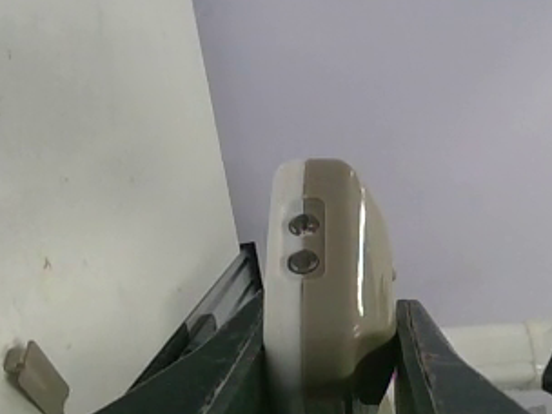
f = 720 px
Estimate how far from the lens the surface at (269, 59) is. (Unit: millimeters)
about 818 millimeters
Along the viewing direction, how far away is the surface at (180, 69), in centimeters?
about 71 centimeters
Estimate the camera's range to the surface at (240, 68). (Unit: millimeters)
about 825 millimeters
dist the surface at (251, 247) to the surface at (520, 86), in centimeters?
about 37 centimeters
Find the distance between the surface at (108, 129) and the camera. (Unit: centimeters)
about 52 centimeters
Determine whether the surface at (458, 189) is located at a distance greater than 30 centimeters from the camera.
yes
